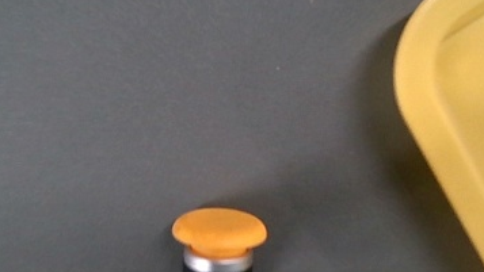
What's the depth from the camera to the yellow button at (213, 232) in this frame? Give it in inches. Roughly 8.4 in
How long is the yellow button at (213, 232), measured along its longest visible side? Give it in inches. Roughly 1.5 in
